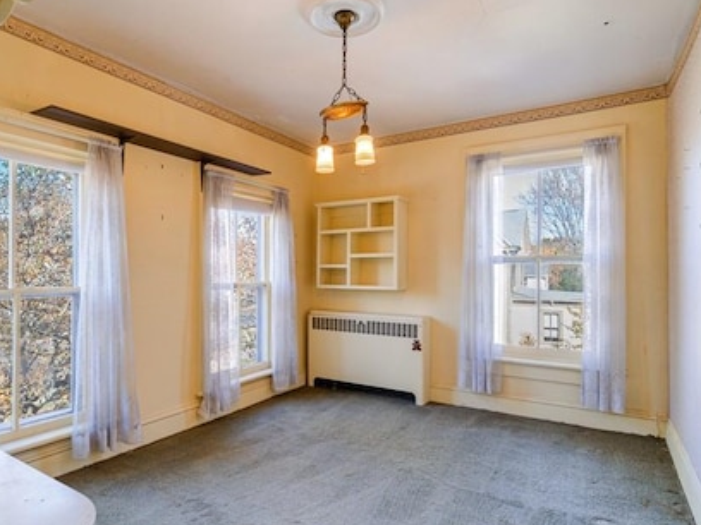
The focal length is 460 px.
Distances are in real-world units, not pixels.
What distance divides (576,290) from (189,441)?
11.0 feet

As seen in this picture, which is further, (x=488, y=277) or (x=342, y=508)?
(x=488, y=277)

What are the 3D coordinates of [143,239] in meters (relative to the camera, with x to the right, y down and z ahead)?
(-1.50, -0.16, 3.17)

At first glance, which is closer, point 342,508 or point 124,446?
point 342,508

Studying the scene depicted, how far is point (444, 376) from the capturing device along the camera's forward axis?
449cm

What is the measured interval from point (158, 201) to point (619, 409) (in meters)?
3.84

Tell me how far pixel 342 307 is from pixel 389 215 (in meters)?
1.13

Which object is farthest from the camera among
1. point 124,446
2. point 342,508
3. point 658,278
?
point 658,278

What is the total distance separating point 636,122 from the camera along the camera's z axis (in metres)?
3.80

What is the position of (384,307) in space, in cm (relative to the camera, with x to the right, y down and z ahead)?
(32, 48, 481)

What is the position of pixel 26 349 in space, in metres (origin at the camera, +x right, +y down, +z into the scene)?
(-1.94, 0.52, 2.55)

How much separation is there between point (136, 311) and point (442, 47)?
2699 millimetres

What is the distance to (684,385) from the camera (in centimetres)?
297

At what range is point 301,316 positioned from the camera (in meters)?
4.99

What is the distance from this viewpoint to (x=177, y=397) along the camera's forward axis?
3407 mm

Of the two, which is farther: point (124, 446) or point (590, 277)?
point (590, 277)

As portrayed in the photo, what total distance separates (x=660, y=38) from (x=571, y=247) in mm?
1652

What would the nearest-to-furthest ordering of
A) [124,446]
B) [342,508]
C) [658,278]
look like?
[342,508] → [124,446] → [658,278]

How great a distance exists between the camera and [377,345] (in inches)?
181

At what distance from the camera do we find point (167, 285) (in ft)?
11.0

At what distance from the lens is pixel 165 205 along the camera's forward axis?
334 cm

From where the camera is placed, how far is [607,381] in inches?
146

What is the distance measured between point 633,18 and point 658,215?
162 cm
